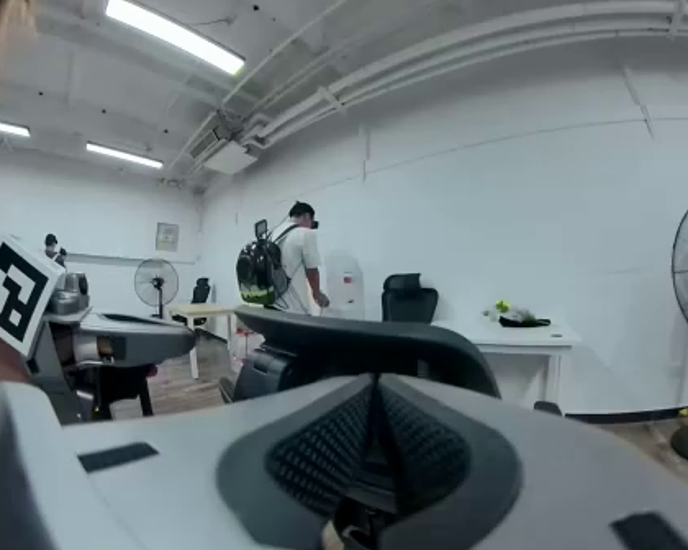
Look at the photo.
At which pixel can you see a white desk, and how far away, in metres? <541, 333>, 1.09 meters
